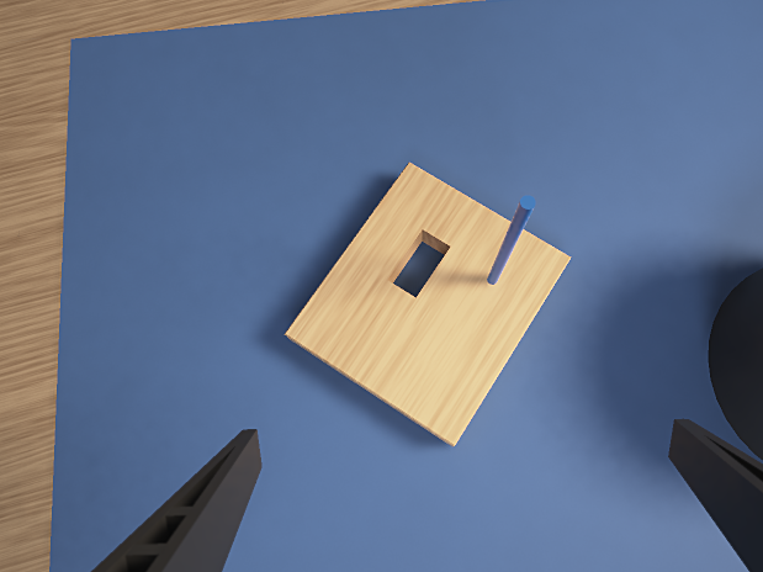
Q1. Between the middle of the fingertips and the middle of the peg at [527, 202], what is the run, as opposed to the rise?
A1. 2.7in.

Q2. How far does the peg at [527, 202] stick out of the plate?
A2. 2.6in.

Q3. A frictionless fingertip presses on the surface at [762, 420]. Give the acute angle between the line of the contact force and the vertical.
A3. 90°.

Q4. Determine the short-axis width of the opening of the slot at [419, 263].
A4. 0.5in.

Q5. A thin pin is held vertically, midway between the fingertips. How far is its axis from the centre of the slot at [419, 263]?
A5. 2.9in.

